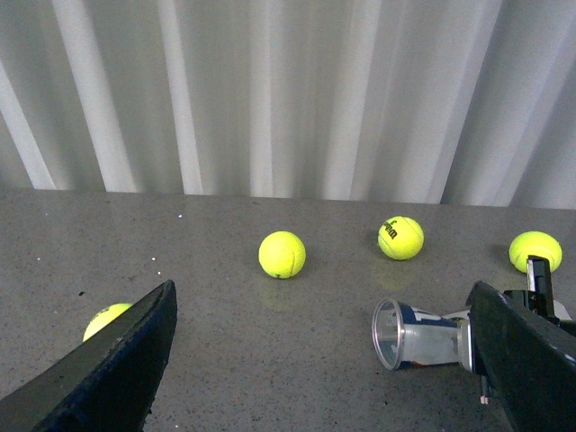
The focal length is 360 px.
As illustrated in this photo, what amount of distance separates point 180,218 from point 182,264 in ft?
0.45

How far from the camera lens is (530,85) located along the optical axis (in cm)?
60.3

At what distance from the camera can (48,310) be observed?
45.6 cm

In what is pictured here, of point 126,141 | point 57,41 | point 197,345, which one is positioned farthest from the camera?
point 126,141

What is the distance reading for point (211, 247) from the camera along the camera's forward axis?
586 mm

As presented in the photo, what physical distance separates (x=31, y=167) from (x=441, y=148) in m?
0.80

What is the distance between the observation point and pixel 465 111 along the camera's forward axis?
2.097 ft

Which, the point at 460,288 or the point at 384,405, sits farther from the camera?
the point at 460,288

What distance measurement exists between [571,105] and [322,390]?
25.92 inches

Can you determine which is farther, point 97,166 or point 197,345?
point 97,166

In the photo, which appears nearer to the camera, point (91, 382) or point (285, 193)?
point (91, 382)

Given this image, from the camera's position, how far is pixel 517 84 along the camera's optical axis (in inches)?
24.16

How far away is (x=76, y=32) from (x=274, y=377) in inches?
23.09

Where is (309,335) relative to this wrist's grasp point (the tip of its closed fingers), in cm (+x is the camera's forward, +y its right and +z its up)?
(33.9, 1.8, -11.9)

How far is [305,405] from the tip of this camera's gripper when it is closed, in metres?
0.31

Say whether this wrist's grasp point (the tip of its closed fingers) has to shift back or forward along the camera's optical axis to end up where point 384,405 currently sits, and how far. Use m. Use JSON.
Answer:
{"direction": "forward", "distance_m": 0.265}

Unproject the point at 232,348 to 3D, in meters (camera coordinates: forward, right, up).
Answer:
(0.418, -0.064, -0.149)

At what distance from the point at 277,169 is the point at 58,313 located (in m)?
0.43

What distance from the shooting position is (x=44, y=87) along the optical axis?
0.64 meters

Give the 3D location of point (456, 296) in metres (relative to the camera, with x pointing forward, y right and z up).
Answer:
(0.513, 0.243, -0.108)

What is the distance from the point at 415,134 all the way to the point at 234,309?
46.5 centimetres

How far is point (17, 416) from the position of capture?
0.186 feet

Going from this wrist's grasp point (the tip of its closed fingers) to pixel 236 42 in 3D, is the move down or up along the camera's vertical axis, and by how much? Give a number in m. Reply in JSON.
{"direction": "up", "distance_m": 0.314}

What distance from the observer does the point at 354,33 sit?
572mm

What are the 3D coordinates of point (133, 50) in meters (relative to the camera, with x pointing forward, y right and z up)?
(0.596, -0.258, 0.285)

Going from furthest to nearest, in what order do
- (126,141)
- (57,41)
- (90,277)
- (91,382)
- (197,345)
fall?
(126,141)
(57,41)
(90,277)
(197,345)
(91,382)

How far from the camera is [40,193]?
2.326 feet
